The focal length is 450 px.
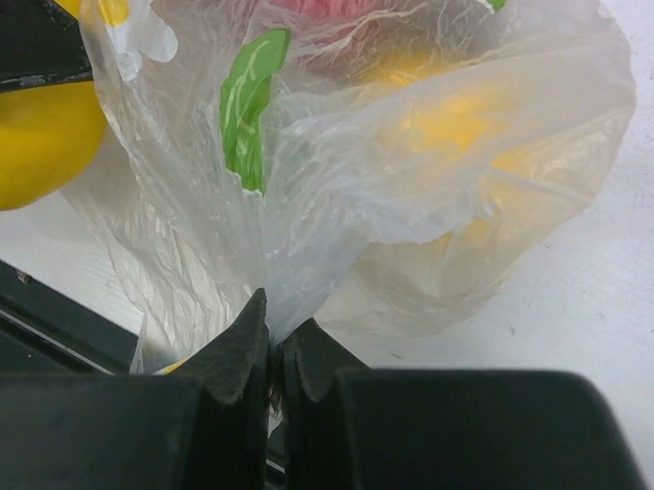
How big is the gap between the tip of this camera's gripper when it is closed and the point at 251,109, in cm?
6.1

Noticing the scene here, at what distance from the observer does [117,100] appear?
0.15m

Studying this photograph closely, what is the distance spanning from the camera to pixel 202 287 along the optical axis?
238 mm

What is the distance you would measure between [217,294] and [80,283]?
89 mm

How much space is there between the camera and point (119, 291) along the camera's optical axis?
249mm

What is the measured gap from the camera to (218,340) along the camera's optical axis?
0.10m

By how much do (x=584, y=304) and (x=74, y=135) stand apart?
249 millimetres

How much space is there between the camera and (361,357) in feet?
0.77

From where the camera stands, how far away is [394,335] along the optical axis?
0.23 m

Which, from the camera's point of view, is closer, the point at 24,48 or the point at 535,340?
the point at 24,48

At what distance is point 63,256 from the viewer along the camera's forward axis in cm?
25.1

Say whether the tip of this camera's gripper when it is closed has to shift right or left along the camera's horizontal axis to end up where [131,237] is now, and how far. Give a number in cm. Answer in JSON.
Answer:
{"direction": "left", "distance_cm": 9.5}

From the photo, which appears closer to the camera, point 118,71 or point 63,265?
point 118,71

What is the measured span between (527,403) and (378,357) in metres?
0.21

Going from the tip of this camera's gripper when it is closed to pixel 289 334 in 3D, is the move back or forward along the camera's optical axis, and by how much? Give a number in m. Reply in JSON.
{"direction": "back", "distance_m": 0.047}

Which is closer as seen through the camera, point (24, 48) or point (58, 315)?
point (24, 48)

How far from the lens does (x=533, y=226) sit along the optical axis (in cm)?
22.0

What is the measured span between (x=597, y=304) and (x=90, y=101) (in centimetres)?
25.2

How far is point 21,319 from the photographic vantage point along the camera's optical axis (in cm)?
25.4

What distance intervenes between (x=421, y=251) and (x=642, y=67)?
143 millimetres

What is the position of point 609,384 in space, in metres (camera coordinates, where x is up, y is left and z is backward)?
(-0.067, -0.136, -0.226)

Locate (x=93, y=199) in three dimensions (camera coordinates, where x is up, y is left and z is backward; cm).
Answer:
(2.7, 13.8, -24.9)

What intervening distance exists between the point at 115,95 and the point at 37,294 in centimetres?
16.9

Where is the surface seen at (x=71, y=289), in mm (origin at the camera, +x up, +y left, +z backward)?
(-27, 153, -251)

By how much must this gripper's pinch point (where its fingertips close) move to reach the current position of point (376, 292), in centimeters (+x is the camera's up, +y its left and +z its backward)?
(-0.6, -4.2, -8.0)
